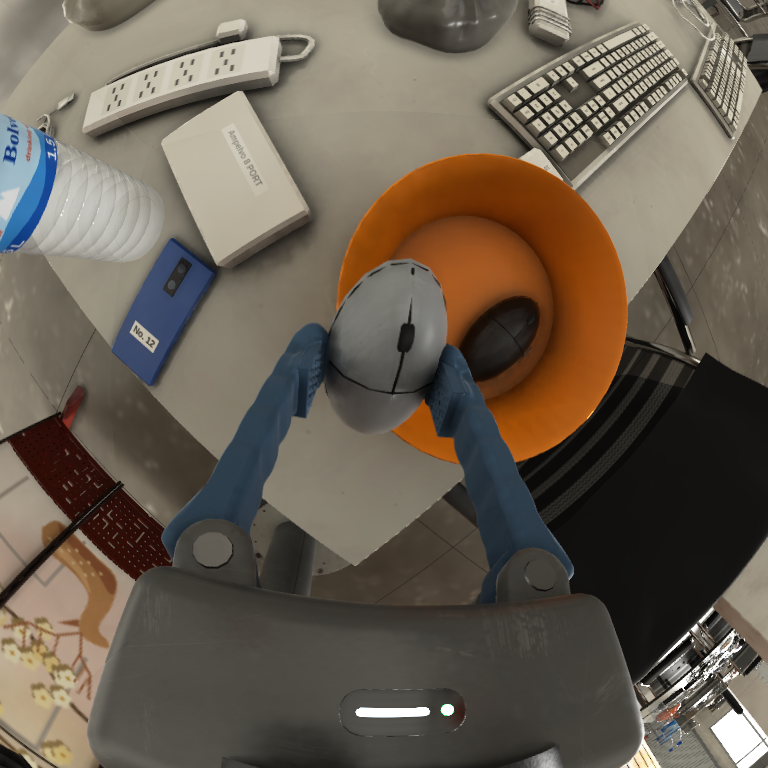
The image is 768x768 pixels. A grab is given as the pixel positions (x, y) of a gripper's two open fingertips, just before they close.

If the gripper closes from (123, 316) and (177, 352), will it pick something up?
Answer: Yes

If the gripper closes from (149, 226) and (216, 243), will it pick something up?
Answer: No

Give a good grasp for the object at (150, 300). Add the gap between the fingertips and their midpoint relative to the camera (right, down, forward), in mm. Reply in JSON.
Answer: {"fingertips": [[131, 301], [185, 339]], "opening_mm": 86, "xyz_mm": [-244, -69, 315]}

